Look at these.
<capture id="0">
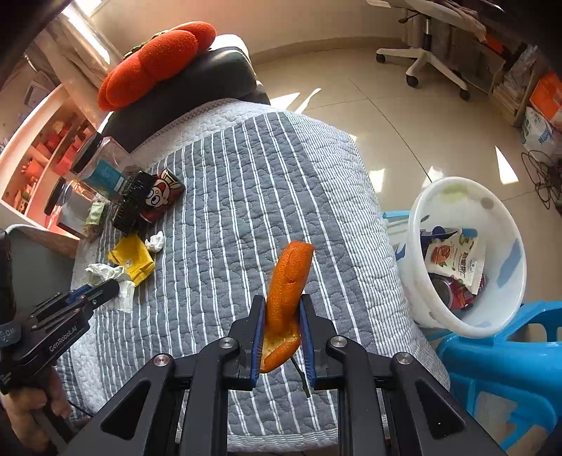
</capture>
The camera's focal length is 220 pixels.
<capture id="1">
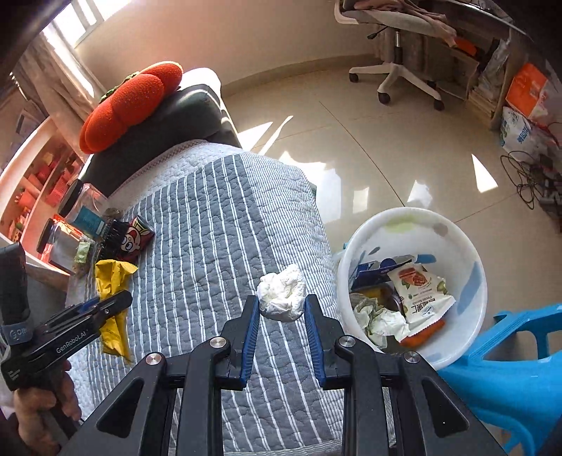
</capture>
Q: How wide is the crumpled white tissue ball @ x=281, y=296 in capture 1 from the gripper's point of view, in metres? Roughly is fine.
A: 0.03 meters
